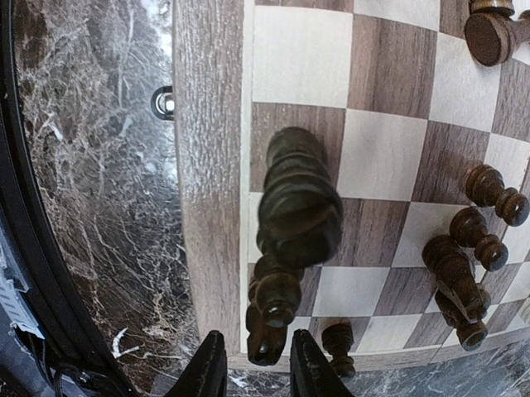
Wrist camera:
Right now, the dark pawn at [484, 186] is 10.0 centimetres from the gripper tips.
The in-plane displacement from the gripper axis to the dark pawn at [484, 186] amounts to 8.1 centimetres to the right and 5.7 centimetres up.
